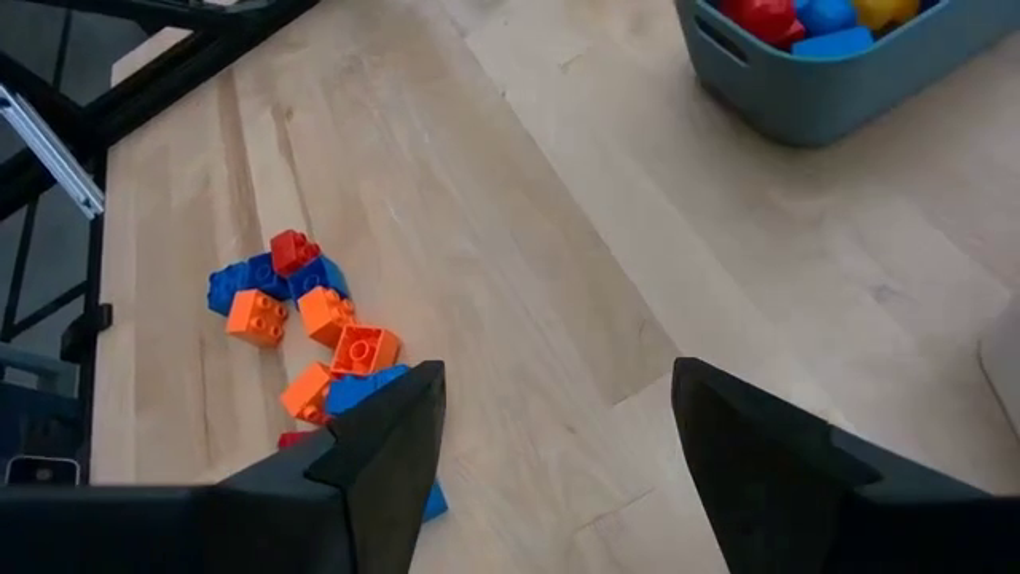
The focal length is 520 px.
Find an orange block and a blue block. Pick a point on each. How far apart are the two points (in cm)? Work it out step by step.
Orange block: at (257, 316), depth ≈ 35.8 cm
Blue block: at (321, 273), depth ≈ 36.2 cm
Offset across the image ≈ 5.3 cm
Depth offset = 36.2 − 35.8 = 0.4 cm
Distance = √(offset across the image² + depth offset²) = √(5.3² + 0.4²) = 5.3 cm
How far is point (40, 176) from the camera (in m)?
0.592
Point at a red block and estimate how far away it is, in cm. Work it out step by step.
Pixel: (292, 249)
Edges: (273, 262), (306, 238)
Size in the image = √((306 − 273)² + (262 − 238)²) = 41 px
Actual size ≈ 2.9 cm
Distance = focal length × actual size / size in the image = 520 × 2.9 / 41 = 36.8 cm
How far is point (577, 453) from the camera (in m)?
0.267
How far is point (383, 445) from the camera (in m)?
0.068
